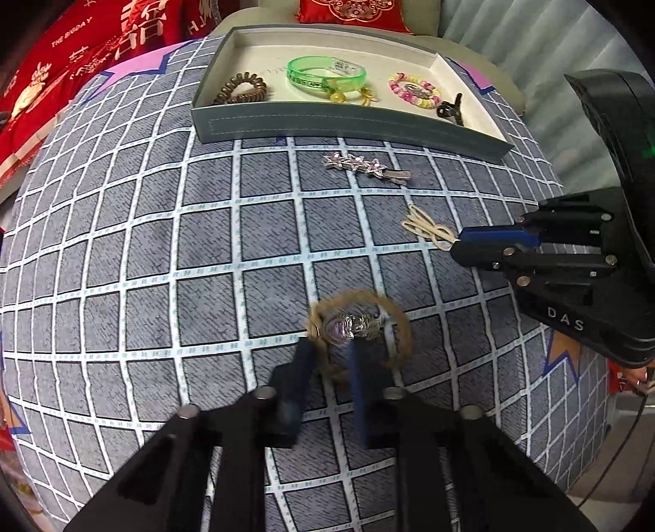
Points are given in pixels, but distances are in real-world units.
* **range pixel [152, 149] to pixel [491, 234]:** 10 inches
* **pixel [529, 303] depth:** 4 inches
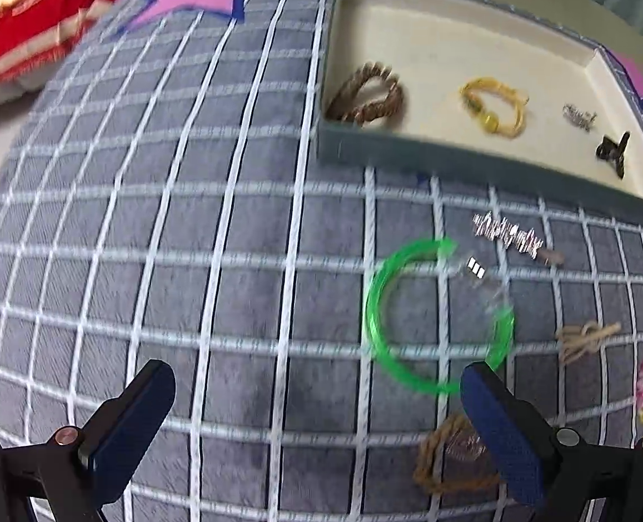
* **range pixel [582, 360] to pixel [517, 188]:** 4 inches
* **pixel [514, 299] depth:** 7 inches
